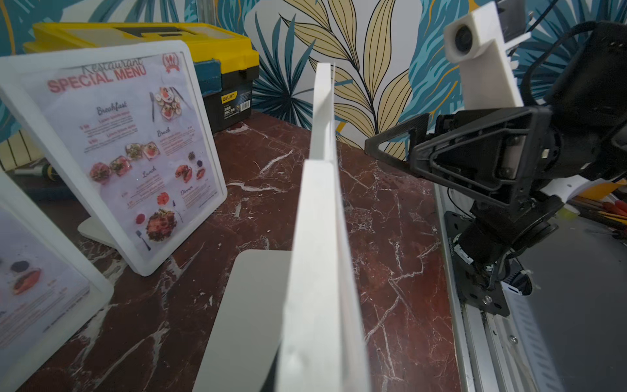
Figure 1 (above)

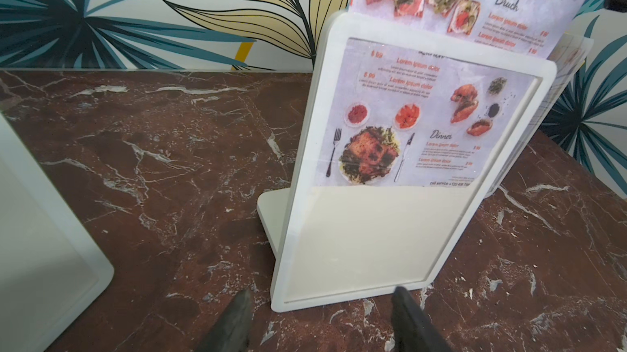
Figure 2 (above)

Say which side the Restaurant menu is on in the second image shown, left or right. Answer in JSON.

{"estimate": "right"}

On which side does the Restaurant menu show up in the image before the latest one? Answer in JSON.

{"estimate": "left"}

